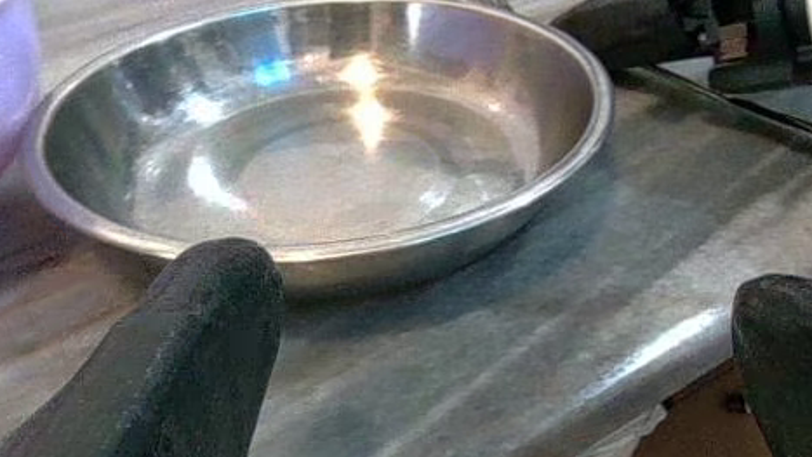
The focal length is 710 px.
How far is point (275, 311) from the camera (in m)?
0.10
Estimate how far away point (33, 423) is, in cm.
6.2
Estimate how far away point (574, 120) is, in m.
0.21
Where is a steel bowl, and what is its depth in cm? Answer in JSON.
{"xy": [372, 134], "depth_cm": 23.9}
